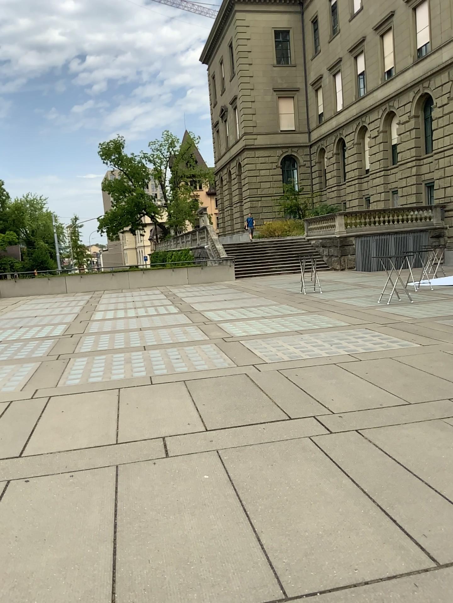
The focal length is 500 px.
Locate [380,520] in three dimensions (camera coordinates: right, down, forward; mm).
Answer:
(824, 1196, 2715)

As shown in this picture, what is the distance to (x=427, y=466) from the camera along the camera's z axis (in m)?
3.33

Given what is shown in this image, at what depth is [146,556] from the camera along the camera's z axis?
253 centimetres

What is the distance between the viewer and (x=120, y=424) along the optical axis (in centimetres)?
444

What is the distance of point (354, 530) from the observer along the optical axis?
264 cm

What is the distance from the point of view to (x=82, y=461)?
373cm

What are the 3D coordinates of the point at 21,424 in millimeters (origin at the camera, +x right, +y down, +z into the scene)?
(-1872, 1130, 4559)

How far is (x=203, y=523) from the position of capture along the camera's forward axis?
2795 mm

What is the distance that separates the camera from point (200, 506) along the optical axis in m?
2.97

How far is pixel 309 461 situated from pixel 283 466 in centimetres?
19

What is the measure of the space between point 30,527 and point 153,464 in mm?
958

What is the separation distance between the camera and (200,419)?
4.45 m

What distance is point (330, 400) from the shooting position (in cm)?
477

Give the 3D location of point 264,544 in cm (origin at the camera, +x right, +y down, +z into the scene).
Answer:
(19, 125, 257)
